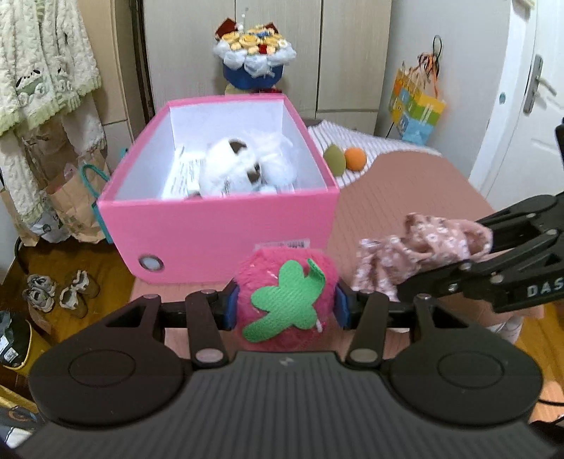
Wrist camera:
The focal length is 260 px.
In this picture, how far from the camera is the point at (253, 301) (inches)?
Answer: 4.5 inches
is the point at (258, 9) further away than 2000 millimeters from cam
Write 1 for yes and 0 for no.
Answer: 0
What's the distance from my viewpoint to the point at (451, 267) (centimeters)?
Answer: 13.1 centimeters
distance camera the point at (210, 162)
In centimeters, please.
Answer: 29.6 centimeters
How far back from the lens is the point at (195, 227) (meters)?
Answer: 0.205 meters
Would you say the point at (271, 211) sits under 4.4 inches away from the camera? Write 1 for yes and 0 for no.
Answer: 0
